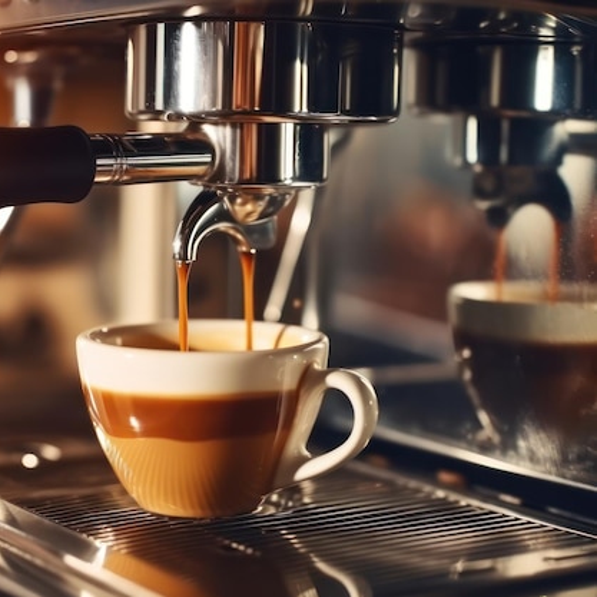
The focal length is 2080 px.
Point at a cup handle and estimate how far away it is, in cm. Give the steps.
Location: (358, 428)
Endpoints: (317, 476), (355, 372)
Apparent size = √((355 − 317)² + (476 − 372)²) = 111 px
Physical size ≈ 3.2 cm
Depth = focal length × physical size / apparent size = 2080 × 3.2 / 111 = 60.0 cm
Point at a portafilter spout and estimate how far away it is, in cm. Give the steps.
Location: (218, 221)
Endpoints: (178, 226), (275, 229)
Apparent size = √((275 − 178)² + (229 − 226)²) = 97 px
Physical size ≈ 2.9 cm
Depth = focal length × physical size / apparent size = 2080 × 2.9 / 97 = 62.2 cm
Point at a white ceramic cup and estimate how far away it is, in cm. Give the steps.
Location: (214, 411)
Endpoints: (88, 405), (377, 417)
Apparent size = √((377 − 88)² + (417 − 405)²) = 289 px
Physical size ≈ 8.4 cm
Depth = focal length × physical size / apparent size = 2080 × 8.4 / 289 = 60.5 cm
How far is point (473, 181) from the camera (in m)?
0.676
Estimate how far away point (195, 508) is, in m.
0.608
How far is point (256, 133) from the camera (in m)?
0.600
